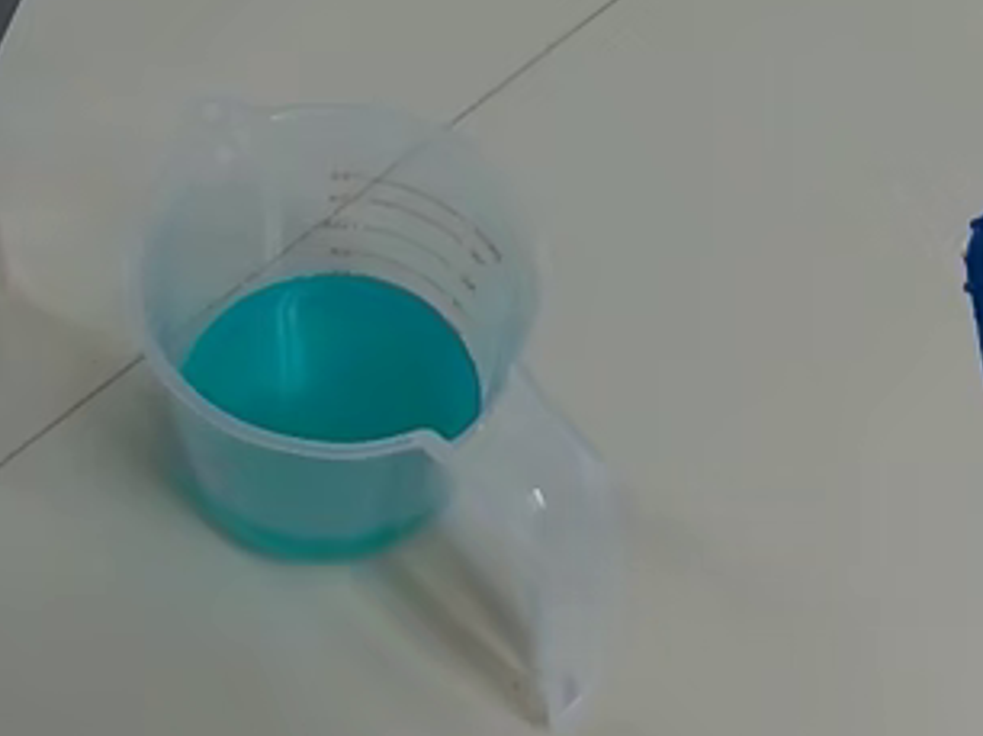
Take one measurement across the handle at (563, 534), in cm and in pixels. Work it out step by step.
Physical size: about 4.1 cm
Edges: (480, 578), (614, 509)
Size in pixels = sqrt((614 - 480)^2 + (578 - 509)^2) = 151 px
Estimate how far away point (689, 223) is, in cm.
42.3
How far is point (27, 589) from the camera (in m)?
0.313
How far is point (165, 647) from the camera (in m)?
0.310
